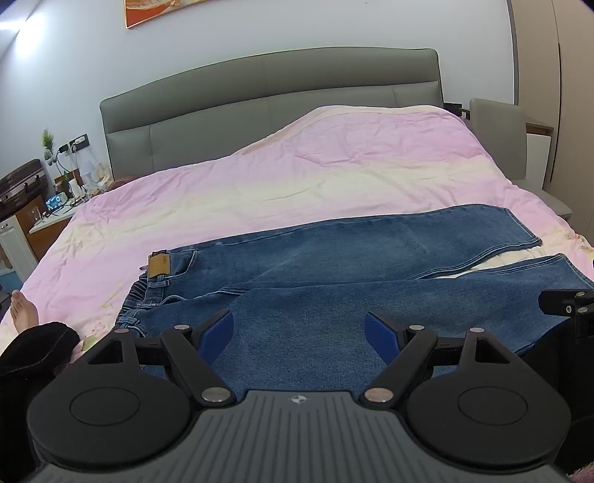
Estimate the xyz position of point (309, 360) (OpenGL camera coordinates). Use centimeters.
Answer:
(1.5, -14.2, -32.5)

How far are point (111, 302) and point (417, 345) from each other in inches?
22.03

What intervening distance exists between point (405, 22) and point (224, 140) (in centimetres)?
123.5

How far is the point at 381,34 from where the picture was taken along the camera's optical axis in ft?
3.721

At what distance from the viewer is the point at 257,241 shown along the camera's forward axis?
576 mm

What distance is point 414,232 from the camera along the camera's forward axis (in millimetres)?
553

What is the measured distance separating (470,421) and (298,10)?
5.353 feet

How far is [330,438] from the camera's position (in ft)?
0.154

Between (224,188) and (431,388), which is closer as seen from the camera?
(431,388)

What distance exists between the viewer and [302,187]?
30.29 inches

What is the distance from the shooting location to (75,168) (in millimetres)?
1305

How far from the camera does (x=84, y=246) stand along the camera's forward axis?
2.168 feet

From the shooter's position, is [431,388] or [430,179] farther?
[430,179]

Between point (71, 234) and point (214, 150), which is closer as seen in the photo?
point (71, 234)

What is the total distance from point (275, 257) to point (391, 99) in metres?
1.120

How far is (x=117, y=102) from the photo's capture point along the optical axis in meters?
1.114

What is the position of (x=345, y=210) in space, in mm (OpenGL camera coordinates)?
(113, 88, -649)

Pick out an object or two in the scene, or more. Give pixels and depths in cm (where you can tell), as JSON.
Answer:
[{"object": "cluttered bedside table", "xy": [56, 208]}, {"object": "pink bed cover", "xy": [297, 175], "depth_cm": 85.0}]
